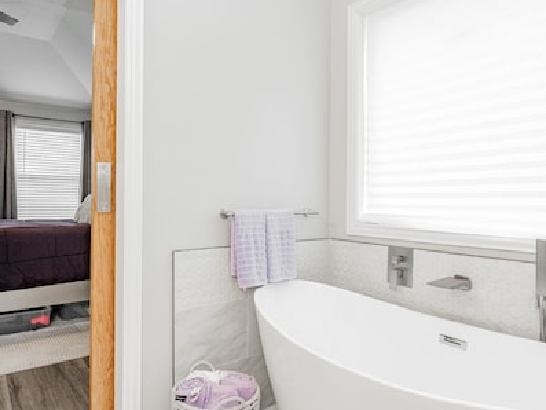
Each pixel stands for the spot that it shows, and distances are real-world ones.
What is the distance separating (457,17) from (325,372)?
169 centimetres

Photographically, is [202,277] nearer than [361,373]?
No

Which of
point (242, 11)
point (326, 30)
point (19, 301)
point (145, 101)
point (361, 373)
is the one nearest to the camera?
point (361, 373)

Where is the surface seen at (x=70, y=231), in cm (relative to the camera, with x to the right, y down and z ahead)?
(-161, 21, 308)

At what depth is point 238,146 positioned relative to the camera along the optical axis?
6.47 ft

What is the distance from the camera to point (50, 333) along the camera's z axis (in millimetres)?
2969

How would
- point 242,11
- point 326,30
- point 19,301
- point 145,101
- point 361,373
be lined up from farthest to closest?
point 19,301
point 326,30
point 242,11
point 145,101
point 361,373

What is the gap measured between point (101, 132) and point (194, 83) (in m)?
0.47

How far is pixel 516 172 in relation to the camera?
1.69m

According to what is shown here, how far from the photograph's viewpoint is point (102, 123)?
1668 millimetres

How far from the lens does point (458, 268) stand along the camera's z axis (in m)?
1.81

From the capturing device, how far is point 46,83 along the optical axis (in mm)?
5226

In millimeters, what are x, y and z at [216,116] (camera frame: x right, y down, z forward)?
(-275, -427, 1884)

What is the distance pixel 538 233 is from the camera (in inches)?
63.6

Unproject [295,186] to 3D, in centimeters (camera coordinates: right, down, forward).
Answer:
(12, -11, 224)

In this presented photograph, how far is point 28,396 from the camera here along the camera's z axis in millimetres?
2078

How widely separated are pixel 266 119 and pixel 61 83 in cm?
447

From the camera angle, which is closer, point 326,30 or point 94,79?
point 94,79

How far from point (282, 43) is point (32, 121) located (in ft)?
16.3

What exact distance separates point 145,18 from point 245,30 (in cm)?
54

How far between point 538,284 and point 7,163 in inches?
242

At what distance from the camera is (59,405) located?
2.02m

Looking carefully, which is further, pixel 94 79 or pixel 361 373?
pixel 94 79
